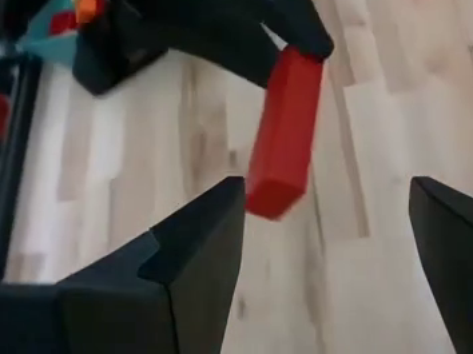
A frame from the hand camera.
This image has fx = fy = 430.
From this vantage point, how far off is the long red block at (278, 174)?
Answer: around 12.9 centimetres
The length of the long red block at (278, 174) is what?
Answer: around 6.0 centimetres
